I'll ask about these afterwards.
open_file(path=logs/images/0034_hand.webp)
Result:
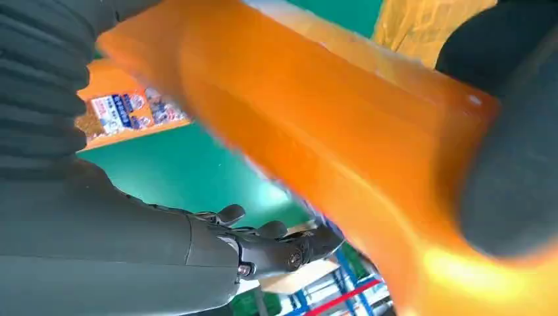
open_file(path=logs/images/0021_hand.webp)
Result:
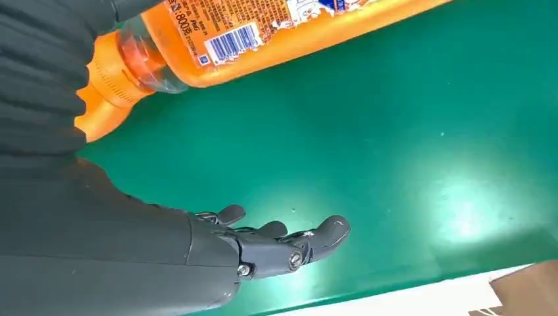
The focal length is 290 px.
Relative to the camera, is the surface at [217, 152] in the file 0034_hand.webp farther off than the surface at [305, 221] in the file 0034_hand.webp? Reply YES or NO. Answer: NO.
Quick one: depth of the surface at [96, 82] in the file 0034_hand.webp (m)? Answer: Roughly 0.262 m.
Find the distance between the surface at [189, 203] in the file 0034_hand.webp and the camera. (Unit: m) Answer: Roughly 0.590 m.
